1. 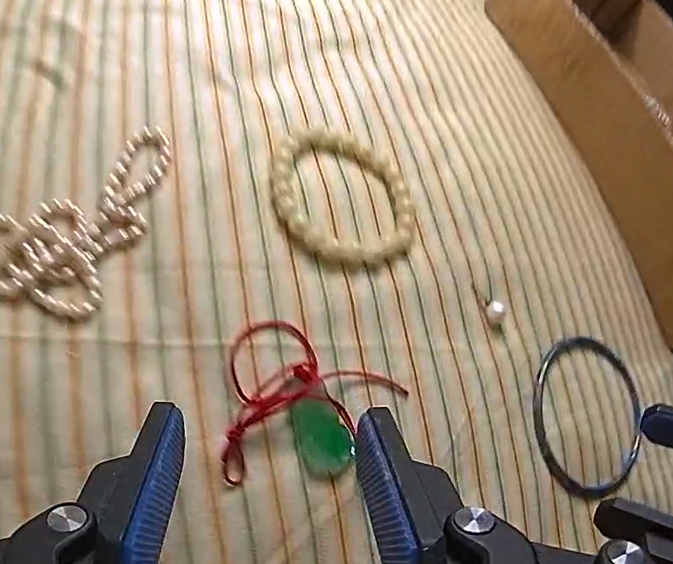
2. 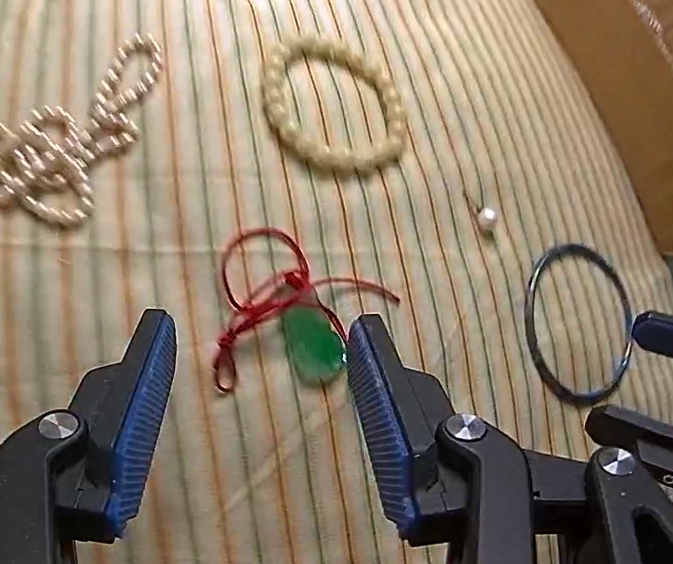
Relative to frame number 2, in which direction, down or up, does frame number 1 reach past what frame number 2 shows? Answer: up
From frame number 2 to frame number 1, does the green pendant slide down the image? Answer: yes
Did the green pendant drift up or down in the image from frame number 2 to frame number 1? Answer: down
